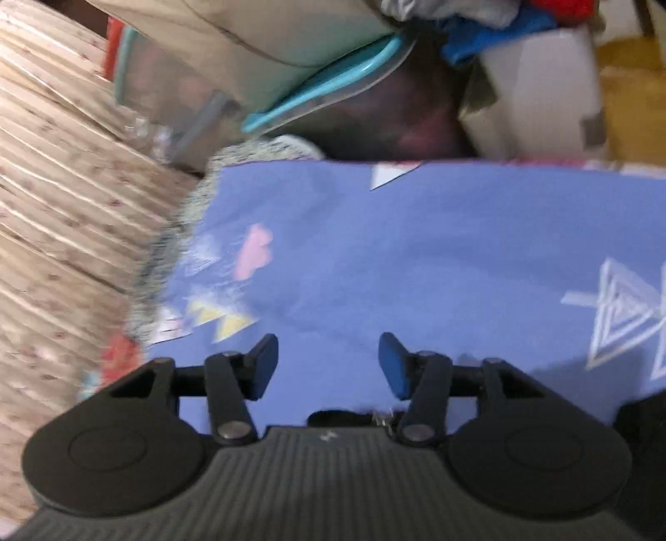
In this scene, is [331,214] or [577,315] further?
[331,214]

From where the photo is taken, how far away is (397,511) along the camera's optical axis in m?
0.037

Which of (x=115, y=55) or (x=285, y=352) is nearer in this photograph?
(x=285, y=352)

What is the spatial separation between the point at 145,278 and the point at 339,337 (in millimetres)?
600

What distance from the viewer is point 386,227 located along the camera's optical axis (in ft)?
1.220

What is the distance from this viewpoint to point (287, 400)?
0.378 meters

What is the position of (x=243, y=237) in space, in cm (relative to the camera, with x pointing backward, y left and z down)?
(-49.7, 13.3, -4.9)

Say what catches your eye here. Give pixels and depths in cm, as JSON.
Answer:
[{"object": "teal lid", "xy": [334, 78], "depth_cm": 33.9}, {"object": "white box", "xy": [537, 92], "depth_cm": 21.0}]

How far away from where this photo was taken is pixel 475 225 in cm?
28.8

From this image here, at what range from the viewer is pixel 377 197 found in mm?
401

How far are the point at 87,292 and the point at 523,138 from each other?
132.6 cm

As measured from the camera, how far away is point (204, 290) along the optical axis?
49.9 cm

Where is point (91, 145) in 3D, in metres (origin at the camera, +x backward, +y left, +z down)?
(-0.838, 0.859, -0.448)

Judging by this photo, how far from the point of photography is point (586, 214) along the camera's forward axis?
0.205 meters

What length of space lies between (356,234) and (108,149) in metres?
1.050

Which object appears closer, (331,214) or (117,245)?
(331,214)

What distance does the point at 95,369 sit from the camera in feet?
3.115

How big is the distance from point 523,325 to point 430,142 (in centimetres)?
27.4
